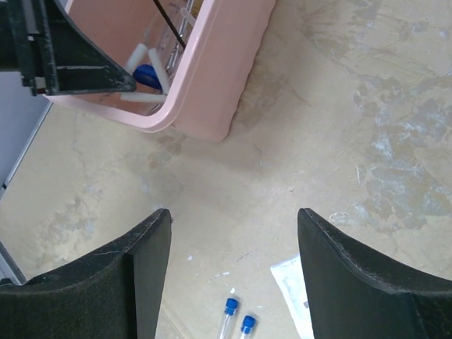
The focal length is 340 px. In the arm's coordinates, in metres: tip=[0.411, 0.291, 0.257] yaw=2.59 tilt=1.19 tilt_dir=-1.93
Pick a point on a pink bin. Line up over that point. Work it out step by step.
Pink bin: at (110, 10)
Going straight down, the gripper lands at: (333, 243)
Offset right in the picture: about -0.242 m
Offset up in the picture: about 0.297 m
Picture right, in the arm's axes = (cos(yaw), sin(yaw)) = (cos(2.59), sin(2.59)) = (-0.852, 0.524)
Picture up, in the arm's axes = (-sin(yaw), cos(yaw)) = (-0.524, -0.852)
Move = offset right * picture right + offset up * picture up = -0.242 * (-0.852, 0.524) + 0.297 * (-0.524, -0.852) = (0.051, -0.380) m
Goal = tip + move = (0.411, 0.291) + (0.051, -0.380) = (0.462, -0.089) m
Length of the move = sqrt(0.051^2 + (-0.380)^2) = 0.383 m
Lined up before the move (within 0.02 m)? 0.383 >= 0.02, so no
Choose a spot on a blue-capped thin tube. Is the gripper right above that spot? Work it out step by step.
Blue-capped thin tube: at (232, 303)
Going straight down, the gripper lands at: (333, 243)
Offset right in the picture: about -0.118 m
Offset up in the picture: about -0.064 m
Picture right, in the arm's axes = (cos(yaw), sin(yaw)) = (cos(2.59), sin(2.59)) = (-0.852, 0.524)
Picture up, in the arm's axes = (-sin(yaw), cos(yaw)) = (-0.524, -0.852)
Move = offset right * picture right + offset up * picture up = -0.118 * (-0.852, 0.524) + (-0.064) * (-0.524, -0.852) = (0.134, -0.007) m
Goal = tip + move = (0.411, 0.291) + (0.134, -0.007) = (0.545, 0.284) m
Length of the move = sqrt(0.134^2 + (-0.007)^2) = 0.134 m
Lined up (within 0.02 m)? 0.134 >= 0.02, so no
